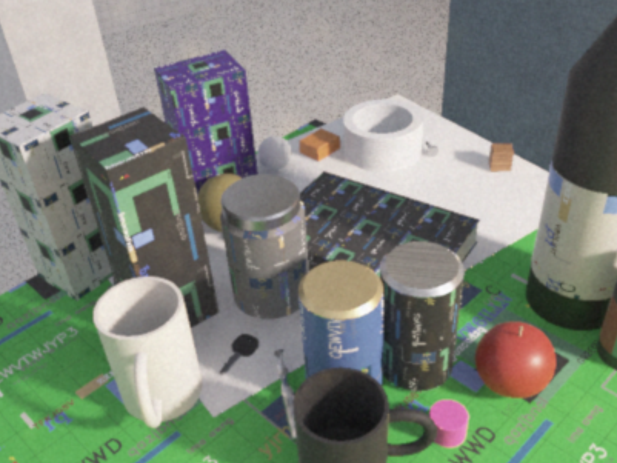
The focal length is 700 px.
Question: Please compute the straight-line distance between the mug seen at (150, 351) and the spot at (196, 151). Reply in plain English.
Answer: The distance from the mug seen at (150, 351) to the spot at (196, 151) is 29.4cm.

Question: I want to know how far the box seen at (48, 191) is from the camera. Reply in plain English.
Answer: The camera depth at the box seen at (48, 191) is 64.4cm.

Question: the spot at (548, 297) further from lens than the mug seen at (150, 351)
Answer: Yes

